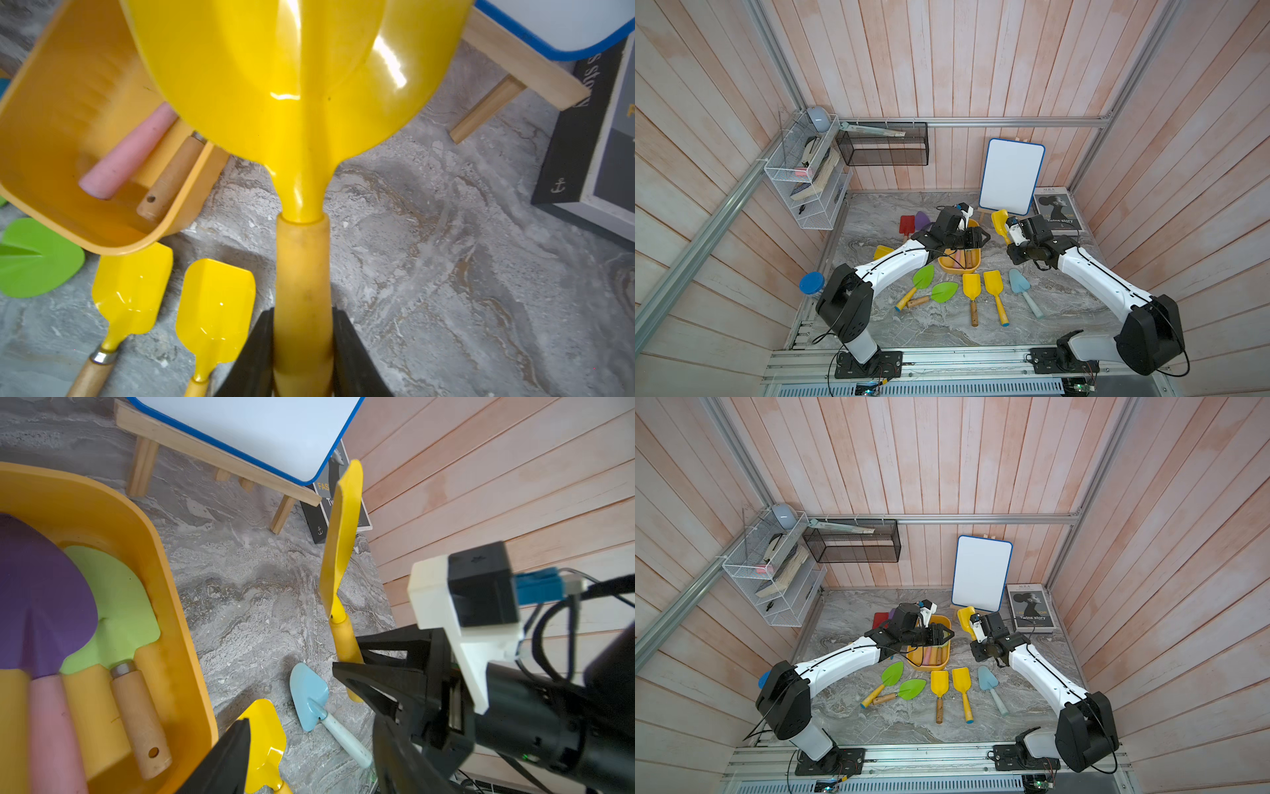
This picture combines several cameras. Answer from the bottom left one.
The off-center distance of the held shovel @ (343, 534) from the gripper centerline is 0.8 inches right.
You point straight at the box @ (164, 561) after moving 4.7 inches left and 1.3 inches up.
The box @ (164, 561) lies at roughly 7.2 inches from the camera.
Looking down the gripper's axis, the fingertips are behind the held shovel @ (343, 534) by 3.3 inches.
